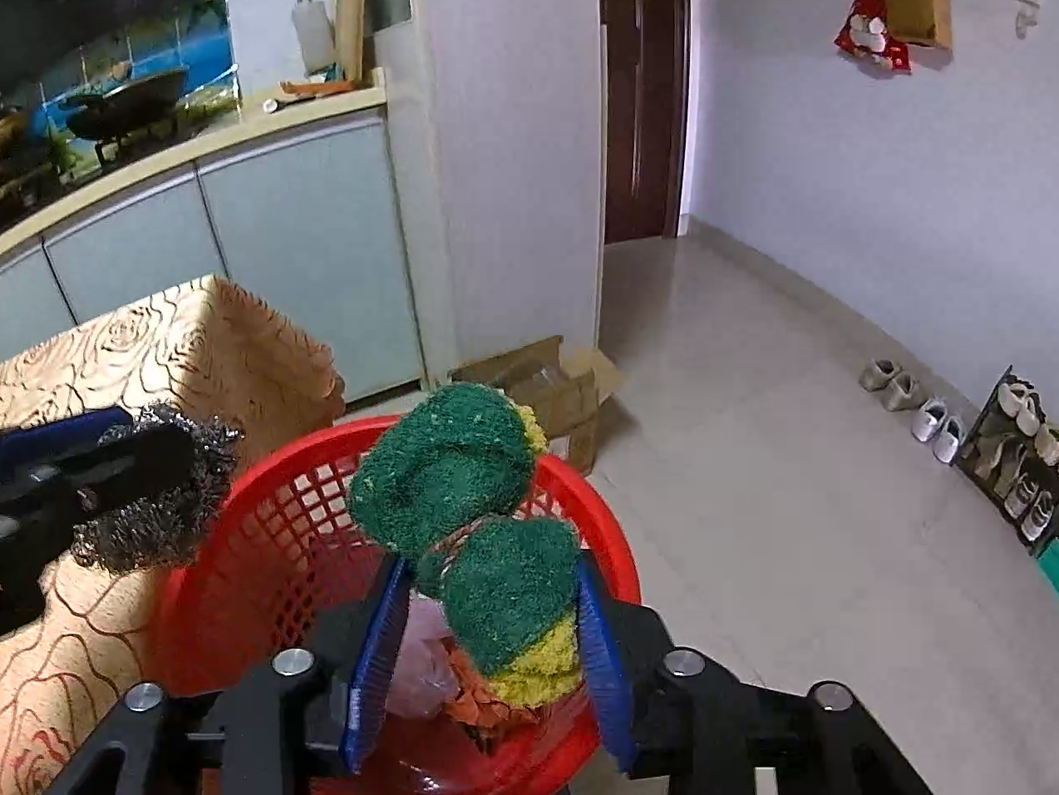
Prompt: How much jaw opening does the green sponge at (x=459, y=461) require (centimeters)?
Response: I'd estimate 2.8 cm.

Prompt: Tell which is farther away: the red basket or the yellow sponge at (x=542, y=674).
Response: The more distant is the red basket.

Prompt: How far away from the viewer does the green sponge at (x=459, y=461) sit (centimeters)?
Response: I'd say 11.2 cm.

Prompt: How long is the green sponge at (x=459, y=461) (centimeters)?
Response: 4.6 cm.

